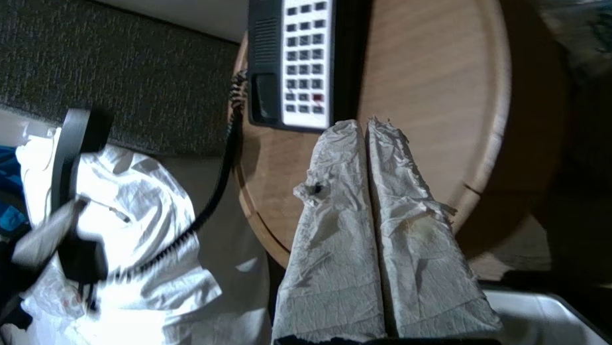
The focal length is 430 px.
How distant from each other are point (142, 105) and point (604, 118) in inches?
33.43

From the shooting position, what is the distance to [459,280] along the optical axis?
0.241 ft

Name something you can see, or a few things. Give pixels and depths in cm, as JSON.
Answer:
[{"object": "keys", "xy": [305, 58], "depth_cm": 42.9}]

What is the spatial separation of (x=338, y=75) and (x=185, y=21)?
0.564 metres

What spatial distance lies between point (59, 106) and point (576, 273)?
0.986 metres

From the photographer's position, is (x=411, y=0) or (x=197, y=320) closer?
(x=411, y=0)

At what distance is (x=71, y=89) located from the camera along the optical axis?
2.384ft

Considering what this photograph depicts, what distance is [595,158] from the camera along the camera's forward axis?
2.483ft

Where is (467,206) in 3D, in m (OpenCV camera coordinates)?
(0.129, 0.027, 0.334)

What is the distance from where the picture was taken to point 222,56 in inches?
35.99

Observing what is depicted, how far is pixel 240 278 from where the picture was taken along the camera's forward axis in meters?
0.922

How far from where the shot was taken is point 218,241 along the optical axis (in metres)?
0.898

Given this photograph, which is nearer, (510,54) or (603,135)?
(510,54)

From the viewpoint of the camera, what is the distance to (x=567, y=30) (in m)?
0.673

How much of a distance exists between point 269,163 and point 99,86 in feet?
1.326

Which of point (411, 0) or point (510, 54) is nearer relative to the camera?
point (510, 54)

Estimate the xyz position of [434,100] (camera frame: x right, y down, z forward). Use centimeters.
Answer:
(11.0, -6.2, 36.0)

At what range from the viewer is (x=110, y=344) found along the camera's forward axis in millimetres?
922
